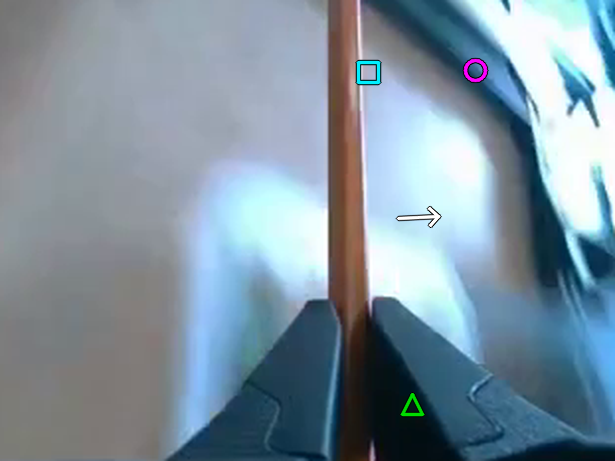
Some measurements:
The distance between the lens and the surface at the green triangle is 71 mm.
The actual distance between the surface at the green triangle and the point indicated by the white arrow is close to 347 mm.
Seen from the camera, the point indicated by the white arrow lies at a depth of 409 mm.
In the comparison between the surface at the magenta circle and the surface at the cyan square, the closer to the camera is the surface at the cyan square.
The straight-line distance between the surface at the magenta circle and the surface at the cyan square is 155 mm.
